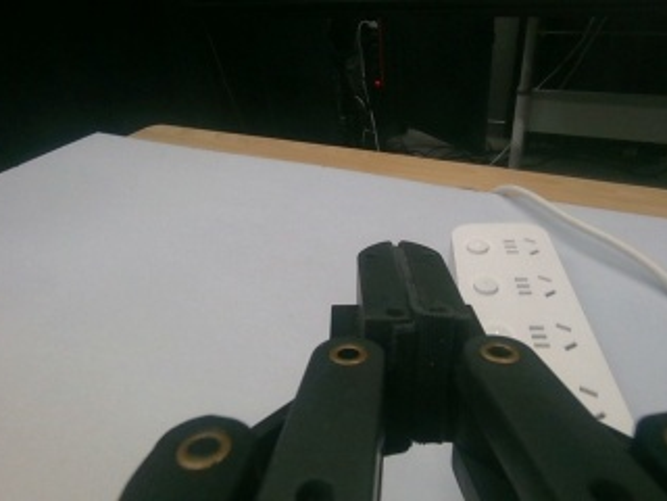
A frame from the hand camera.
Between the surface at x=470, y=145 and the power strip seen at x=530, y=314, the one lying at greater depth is the surface at x=470, y=145.
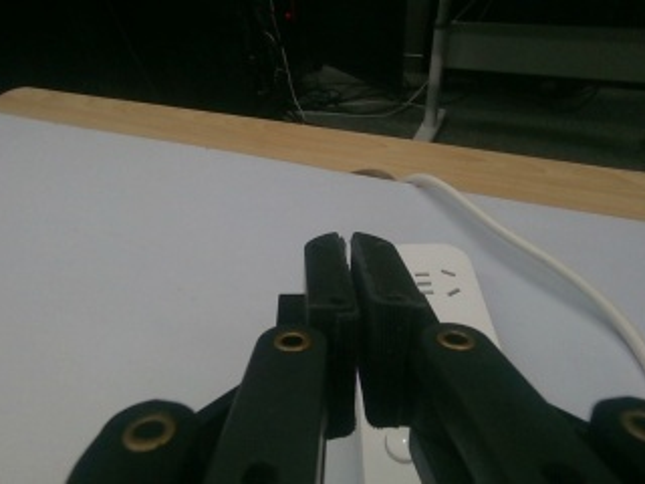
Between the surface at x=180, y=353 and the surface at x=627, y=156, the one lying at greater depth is the surface at x=627, y=156.
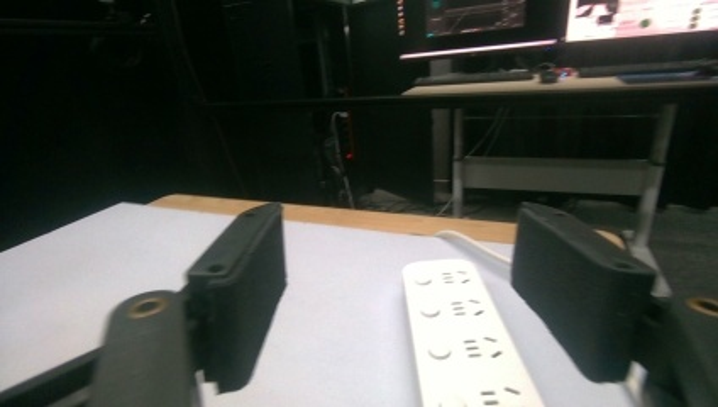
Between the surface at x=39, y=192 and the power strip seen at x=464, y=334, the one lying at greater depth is the surface at x=39, y=192.
